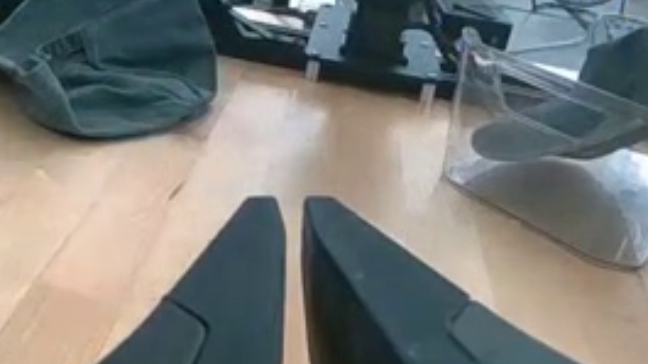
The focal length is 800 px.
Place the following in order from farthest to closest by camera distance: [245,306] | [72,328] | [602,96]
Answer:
[602,96] > [72,328] > [245,306]

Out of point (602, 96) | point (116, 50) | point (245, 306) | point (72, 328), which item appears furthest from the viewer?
point (116, 50)

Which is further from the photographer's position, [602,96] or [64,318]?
[602,96]

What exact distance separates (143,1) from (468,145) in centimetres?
30.0

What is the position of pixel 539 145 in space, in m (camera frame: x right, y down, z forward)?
(0.135, -0.025, 0.533)

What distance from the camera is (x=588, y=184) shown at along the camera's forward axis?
54.6 centimetres

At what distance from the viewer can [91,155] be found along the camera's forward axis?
551 millimetres

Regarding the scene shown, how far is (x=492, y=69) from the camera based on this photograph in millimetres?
538

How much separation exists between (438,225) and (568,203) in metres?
0.085

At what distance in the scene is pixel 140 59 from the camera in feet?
2.206

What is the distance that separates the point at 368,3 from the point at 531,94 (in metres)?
0.285

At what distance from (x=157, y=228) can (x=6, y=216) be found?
91 mm

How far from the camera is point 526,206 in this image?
574mm

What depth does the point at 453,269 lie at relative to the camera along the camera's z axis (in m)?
0.515

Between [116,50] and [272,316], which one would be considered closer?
[272,316]

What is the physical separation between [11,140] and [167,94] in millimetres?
135

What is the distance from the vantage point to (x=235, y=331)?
0.225 ft

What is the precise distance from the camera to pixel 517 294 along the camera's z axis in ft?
1.656

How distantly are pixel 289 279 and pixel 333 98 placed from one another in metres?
0.358

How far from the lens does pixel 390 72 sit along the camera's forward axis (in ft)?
2.587

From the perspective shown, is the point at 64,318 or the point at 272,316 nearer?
the point at 272,316

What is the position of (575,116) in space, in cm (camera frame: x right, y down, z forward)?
(15.2, -4.2, 51.2)

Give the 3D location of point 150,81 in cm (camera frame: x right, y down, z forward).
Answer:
(-14.3, -8.2, 63.7)
